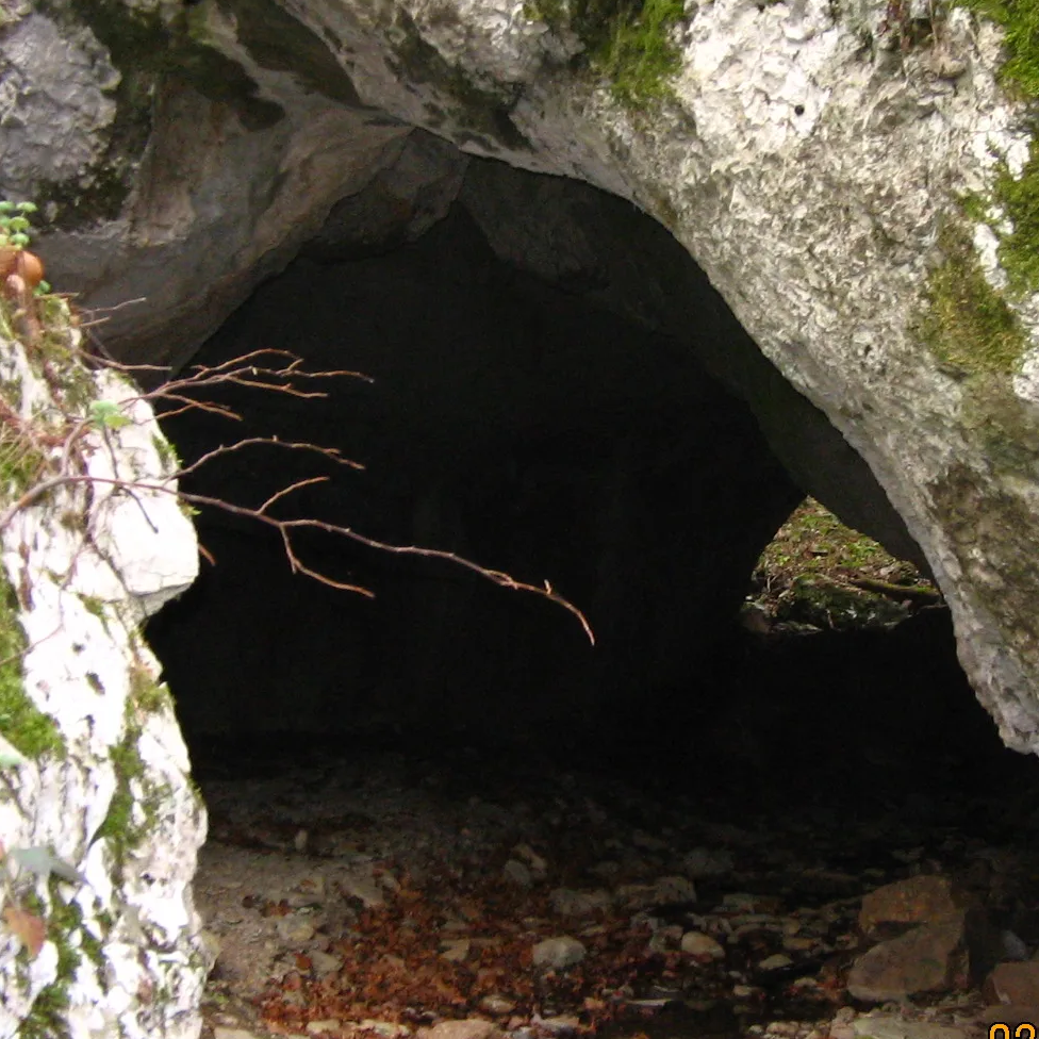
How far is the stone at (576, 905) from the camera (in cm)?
509.0
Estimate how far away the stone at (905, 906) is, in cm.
462.9
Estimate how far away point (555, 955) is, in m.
4.480
